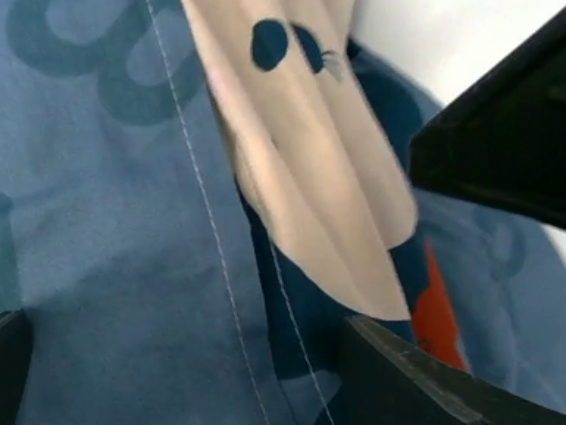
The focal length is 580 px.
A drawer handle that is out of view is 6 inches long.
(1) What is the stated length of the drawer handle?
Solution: 6 inches
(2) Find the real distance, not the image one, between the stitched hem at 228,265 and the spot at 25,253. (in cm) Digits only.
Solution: 5.1
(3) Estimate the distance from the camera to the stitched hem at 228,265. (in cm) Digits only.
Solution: 14.2
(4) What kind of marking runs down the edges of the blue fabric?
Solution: Lines of pale stitching
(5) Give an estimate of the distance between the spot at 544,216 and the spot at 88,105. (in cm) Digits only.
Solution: 10.7
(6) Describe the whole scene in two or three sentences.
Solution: A close-up shows folded blue fabric with pale stitching and faint darker curved markings. A cream section with dark blue spots hangs down in the upper middle, with a patch of orange-red to its lower right. Dark, out-of-focus shapes, probably parts of the gripper, come in from the edges, and the top right corner is pale.
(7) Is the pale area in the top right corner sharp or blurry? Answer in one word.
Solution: Blurry
